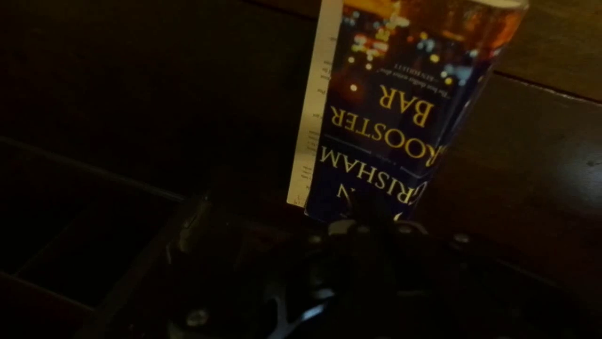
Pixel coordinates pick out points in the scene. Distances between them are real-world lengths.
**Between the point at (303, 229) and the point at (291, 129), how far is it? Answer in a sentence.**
The Euclidean distance from the point at (291, 129) to the point at (303, 229) measures 12.2 centimetres.

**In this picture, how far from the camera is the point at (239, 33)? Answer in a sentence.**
The camera is separated from the point at (239, 33) by 25.1 centimetres.

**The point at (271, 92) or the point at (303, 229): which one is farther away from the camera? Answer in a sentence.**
Between the point at (271, 92) and the point at (303, 229), the one lying at greater depth is the point at (303, 229).

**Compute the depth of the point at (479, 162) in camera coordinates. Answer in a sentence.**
Measured from the camera, the point at (479, 162) is 26.0 centimetres away.

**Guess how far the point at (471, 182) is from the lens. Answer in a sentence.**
Seen from the camera, the point at (471, 182) lies at a depth of 27.3 centimetres.

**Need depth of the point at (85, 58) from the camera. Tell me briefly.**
The point at (85, 58) is at a depth of 30.7 centimetres.

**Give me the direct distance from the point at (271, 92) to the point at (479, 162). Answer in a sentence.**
From the point at (271, 92) to the point at (479, 162) it is 16.8 centimetres.

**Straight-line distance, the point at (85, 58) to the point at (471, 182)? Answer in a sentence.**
In the real scene, the point at (85, 58) and the point at (471, 182) are separated by 34.6 centimetres, point to point.

